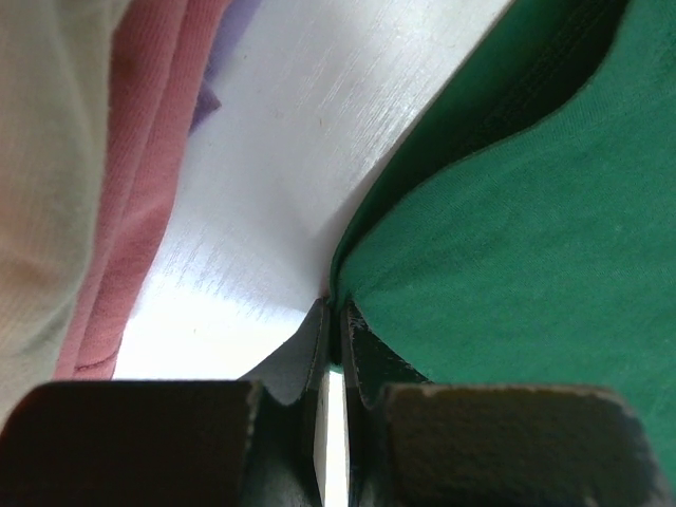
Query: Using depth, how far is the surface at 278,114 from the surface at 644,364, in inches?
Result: ~7.4 in
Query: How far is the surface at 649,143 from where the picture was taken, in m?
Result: ~0.133 m
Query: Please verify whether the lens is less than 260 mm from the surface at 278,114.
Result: Yes
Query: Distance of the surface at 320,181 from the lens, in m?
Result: ~0.127 m
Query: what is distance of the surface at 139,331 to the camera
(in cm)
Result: ~14.6 cm
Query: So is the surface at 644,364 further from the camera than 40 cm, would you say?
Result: No
